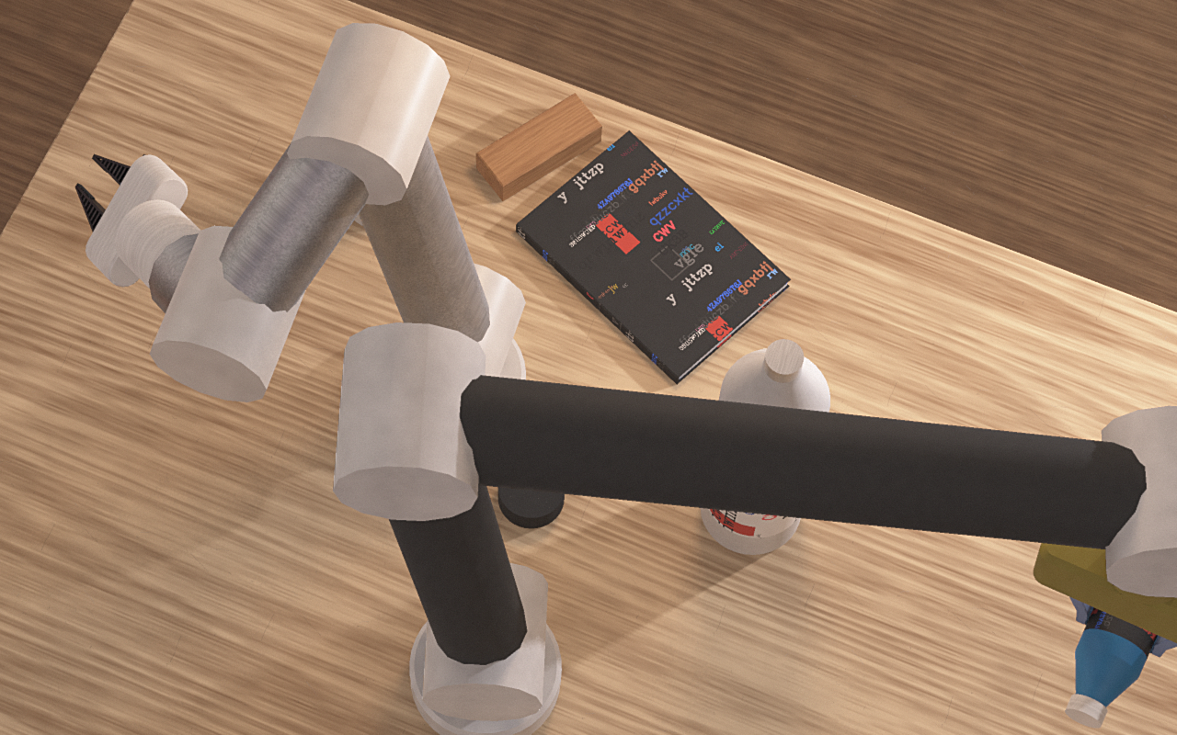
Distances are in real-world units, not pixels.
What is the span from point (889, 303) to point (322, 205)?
66.4 centimetres

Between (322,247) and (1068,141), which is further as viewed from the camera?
(1068,141)

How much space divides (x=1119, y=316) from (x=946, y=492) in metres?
0.700

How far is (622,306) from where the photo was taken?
8.511ft

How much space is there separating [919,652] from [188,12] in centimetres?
90.1

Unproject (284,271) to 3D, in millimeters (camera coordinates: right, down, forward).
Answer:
(-225, -71, 2168)

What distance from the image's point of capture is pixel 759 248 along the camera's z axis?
263.9 cm

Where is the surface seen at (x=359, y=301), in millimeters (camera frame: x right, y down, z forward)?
(-203, -59, 2603)

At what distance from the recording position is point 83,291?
2.599 m

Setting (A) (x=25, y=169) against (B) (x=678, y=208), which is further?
(A) (x=25, y=169)

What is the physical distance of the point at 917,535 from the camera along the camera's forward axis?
252.8 centimetres

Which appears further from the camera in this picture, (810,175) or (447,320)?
(810,175)

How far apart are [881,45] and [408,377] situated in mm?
1754

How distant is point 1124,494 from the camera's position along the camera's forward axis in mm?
1988

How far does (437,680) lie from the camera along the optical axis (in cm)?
232.9

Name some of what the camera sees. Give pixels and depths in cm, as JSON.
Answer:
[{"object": "block", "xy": [539, 147], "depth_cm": 264.0}]

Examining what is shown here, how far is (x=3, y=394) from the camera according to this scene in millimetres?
2555

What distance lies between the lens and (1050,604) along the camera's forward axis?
8.220 ft
